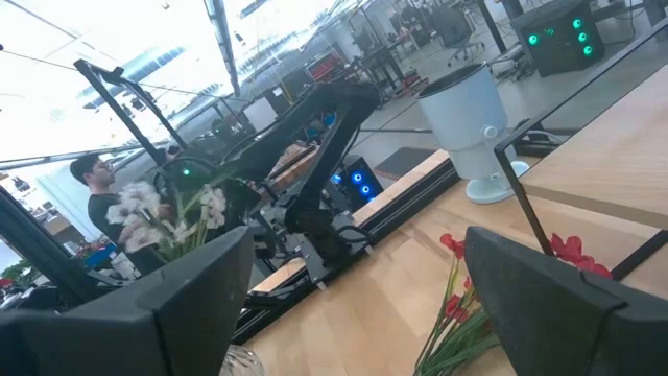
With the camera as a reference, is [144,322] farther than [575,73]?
No

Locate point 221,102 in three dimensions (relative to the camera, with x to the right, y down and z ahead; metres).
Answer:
(-1.513, -1.152, 4.546)

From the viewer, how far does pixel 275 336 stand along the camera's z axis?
0.556 m

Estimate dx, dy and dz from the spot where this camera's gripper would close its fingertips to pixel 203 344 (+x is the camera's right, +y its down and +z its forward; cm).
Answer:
(-3.9, 1.6, -3.6)

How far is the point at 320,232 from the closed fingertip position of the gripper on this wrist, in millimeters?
493

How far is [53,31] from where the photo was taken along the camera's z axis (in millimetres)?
3817

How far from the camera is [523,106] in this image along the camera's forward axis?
3.017 m

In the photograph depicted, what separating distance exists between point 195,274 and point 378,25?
5.034 metres

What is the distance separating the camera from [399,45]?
4.582 metres

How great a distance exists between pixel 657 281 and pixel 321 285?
43.3 centimetres

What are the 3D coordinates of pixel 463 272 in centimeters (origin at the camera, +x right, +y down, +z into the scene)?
(16.9, 10.9, 42.9)

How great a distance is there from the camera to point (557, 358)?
0.071 metres

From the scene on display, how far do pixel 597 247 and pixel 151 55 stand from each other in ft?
16.494

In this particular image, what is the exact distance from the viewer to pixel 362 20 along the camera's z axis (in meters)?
4.531

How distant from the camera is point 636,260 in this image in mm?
310

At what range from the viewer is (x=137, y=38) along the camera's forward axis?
13.693ft

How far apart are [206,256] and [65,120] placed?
199.14 inches

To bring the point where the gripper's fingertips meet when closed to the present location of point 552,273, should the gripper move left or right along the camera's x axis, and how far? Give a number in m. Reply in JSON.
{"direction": "right", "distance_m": 0.037}

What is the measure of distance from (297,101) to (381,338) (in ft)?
1.333

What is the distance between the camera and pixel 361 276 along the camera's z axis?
558 mm

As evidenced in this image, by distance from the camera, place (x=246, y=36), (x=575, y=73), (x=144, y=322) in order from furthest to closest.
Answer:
(x=246, y=36)
(x=575, y=73)
(x=144, y=322)

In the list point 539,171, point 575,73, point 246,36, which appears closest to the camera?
point 539,171

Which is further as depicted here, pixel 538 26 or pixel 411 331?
pixel 538 26

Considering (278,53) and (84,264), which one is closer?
(84,264)

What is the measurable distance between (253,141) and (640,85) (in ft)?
1.576

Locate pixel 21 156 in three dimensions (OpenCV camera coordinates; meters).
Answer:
(-3.560, -0.358, 3.782)

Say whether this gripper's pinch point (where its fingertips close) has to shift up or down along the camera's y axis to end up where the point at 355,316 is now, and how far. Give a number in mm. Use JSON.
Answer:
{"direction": "down", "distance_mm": 168}
